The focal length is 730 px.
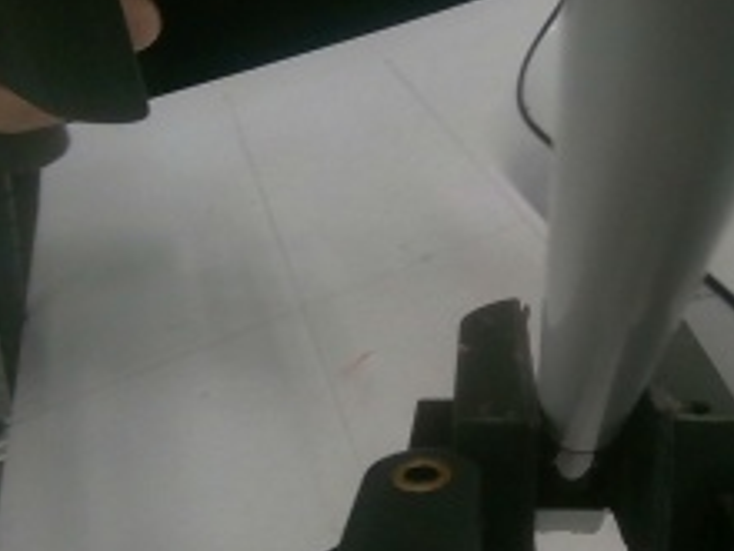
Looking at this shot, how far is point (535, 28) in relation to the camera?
16.61 inches

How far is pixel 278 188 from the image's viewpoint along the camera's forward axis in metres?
0.353

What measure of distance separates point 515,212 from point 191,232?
0.145 metres

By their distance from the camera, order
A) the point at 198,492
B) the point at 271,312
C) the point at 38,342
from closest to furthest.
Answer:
the point at 198,492
the point at 271,312
the point at 38,342

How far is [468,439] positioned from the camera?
2.98 inches

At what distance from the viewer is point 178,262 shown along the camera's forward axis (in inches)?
12.82

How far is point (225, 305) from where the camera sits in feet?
0.964

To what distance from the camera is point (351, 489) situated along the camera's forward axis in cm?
20.8

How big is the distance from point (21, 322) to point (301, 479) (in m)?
0.162

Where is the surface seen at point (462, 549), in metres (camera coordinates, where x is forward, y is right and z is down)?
(0.059, 0.008, 0.023)

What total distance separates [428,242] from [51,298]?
16.0 centimetres

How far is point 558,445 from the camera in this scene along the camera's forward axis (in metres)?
0.082

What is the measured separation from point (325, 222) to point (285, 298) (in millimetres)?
48

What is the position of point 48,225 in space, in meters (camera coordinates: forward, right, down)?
(0.380, -0.148, -0.023)

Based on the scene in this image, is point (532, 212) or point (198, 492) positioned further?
point (532, 212)

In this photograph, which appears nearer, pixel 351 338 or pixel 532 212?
pixel 351 338

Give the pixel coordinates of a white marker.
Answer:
(665,135)

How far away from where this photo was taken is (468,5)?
1.574 ft
